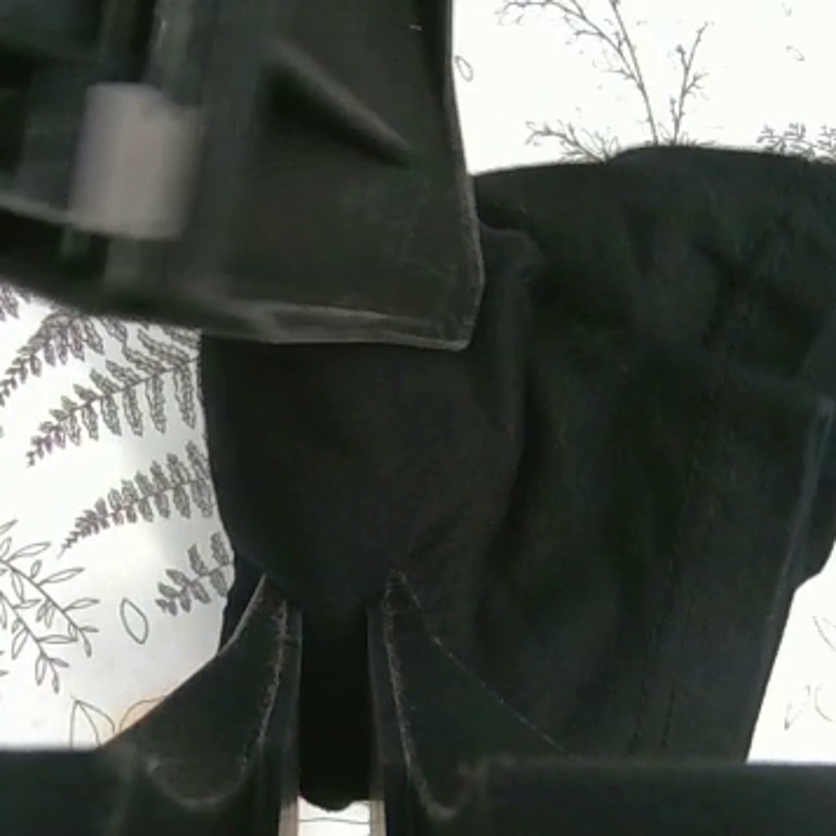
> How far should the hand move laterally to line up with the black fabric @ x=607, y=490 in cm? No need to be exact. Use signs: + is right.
5
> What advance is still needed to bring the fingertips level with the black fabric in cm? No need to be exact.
3
